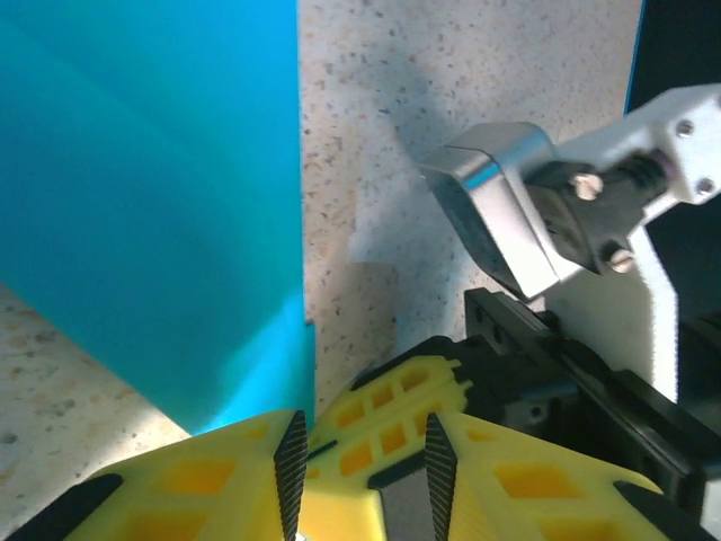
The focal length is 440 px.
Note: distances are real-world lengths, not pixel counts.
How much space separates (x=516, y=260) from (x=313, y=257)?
2.20 inches

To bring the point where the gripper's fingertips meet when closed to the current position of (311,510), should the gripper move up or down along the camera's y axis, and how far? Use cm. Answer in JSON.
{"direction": "down", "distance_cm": 3.4}

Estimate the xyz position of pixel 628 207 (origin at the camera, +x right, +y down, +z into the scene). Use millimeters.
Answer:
(57, -13, 93)

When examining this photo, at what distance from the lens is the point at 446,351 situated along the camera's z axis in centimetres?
14.3

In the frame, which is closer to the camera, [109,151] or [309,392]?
[109,151]

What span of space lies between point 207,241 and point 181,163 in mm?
18

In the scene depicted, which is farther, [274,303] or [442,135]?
[442,135]

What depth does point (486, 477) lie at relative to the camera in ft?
0.21

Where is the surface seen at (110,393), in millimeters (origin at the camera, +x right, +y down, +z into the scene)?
(-51, 26, 90)

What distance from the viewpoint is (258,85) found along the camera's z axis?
0.10m

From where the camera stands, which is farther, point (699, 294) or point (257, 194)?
point (699, 294)

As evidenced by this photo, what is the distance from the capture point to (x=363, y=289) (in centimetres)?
15.1

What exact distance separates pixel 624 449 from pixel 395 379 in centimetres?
6.5

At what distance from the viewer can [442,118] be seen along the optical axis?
0.17 m

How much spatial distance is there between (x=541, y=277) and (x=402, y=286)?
0.07 meters

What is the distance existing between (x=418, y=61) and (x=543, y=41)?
0.12 metres

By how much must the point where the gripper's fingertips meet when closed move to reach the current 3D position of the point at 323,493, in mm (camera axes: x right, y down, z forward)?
(-11, 26, 25)

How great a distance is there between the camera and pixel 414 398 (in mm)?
131

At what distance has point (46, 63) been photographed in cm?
7.0

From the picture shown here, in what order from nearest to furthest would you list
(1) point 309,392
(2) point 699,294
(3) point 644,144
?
(3) point 644,144
(1) point 309,392
(2) point 699,294

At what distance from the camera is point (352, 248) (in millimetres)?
141

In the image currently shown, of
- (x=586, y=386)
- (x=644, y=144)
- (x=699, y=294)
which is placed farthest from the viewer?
(x=699, y=294)

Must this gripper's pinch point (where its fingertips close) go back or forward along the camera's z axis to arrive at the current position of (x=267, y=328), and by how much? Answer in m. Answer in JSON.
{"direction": "forward", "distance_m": 0.027}

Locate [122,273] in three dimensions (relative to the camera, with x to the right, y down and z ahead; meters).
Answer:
(-0.047, 0.001, 0.086)

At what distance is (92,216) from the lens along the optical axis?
0.263 ft

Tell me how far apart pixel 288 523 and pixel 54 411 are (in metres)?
0.05

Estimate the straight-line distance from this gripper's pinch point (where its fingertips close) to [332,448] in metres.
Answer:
0.04
